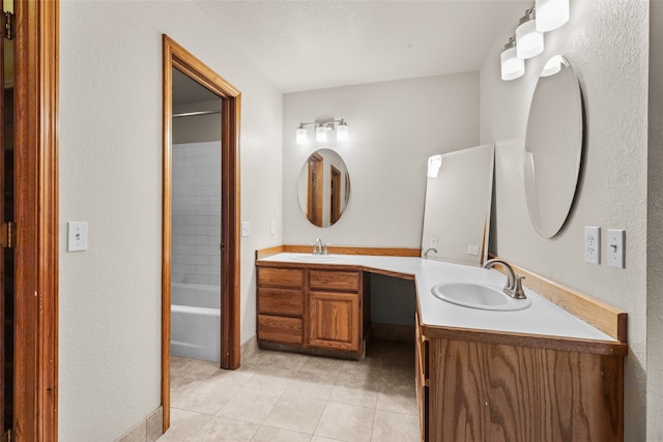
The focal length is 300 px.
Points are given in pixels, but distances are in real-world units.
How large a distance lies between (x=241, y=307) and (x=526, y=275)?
200 centimetres

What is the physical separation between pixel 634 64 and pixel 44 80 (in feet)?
6.31

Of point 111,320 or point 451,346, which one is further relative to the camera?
point 111,320

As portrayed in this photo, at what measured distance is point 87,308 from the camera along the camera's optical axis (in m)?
1.25

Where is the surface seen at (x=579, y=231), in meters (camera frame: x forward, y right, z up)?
(1.16, 0.95, -0.04)

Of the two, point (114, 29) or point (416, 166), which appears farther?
point (416, 166)

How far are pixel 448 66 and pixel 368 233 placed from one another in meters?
1.67

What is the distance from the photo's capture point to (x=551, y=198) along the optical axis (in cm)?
135

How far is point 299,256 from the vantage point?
9.62 ft

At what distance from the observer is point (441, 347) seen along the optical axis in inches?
41.4

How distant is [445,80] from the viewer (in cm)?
284

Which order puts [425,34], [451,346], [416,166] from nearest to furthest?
[451,346], [425,34], [416,166]

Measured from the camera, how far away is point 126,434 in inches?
56.4

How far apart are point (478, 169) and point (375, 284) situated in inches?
55.0

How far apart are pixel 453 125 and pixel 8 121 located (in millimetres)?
2944

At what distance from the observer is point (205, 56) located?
2018 millimetres

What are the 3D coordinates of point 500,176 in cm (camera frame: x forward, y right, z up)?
(220, 123, 32)

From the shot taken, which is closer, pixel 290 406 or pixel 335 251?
pixel 290 406

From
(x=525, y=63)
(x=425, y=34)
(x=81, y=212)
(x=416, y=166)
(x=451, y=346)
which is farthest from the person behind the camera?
(x=416, y=166)

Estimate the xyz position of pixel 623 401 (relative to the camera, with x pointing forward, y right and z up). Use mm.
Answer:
(924, 889, -549)

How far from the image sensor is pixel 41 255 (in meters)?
1.09

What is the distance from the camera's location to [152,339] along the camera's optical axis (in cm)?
160

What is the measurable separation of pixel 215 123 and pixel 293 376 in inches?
105
